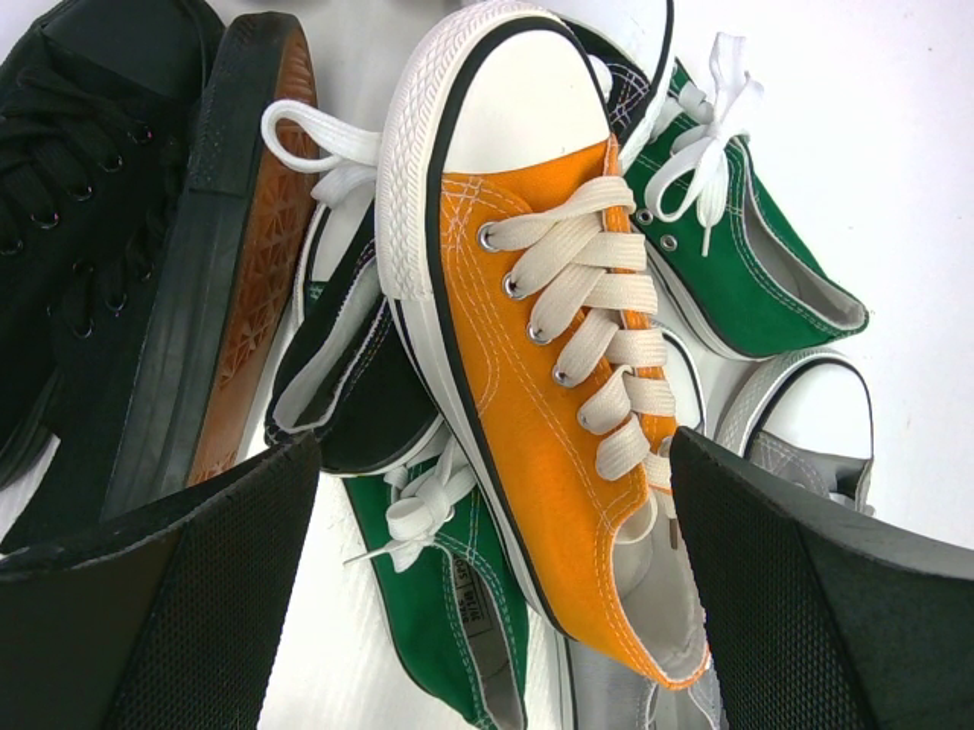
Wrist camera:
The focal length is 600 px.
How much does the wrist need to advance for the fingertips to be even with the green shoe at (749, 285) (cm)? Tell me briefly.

Estimated 13.3 cm.

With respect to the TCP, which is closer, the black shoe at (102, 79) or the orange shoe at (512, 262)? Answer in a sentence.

The answer is the orange shoe.

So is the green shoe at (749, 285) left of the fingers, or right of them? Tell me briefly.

Hmm, right.

